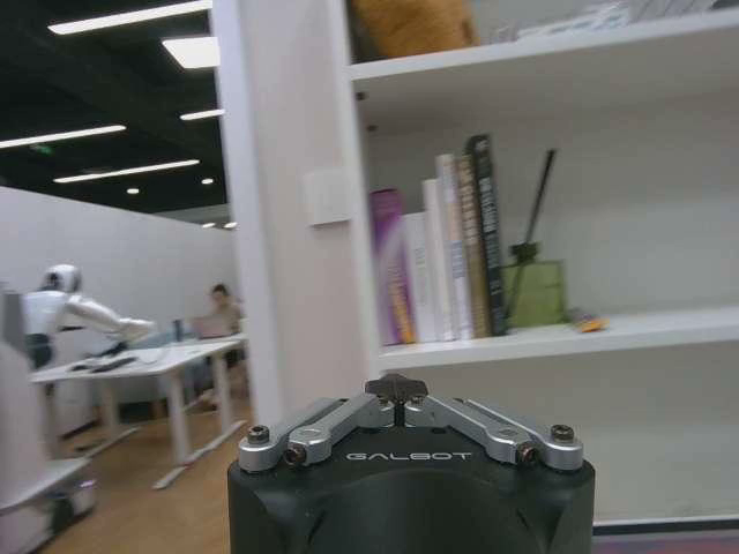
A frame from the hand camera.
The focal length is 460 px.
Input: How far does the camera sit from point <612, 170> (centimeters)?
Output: Estimated at 74 centimeters.
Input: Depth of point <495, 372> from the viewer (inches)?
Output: About 30 inches.
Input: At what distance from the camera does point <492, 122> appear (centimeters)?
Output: Approximately 75 centimeters.
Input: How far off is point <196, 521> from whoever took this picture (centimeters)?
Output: It's roughly 232 centimeters from the lens.
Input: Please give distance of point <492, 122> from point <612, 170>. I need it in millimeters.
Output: About 210 millimeters, straight-line.
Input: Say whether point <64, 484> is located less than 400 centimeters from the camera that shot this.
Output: yes
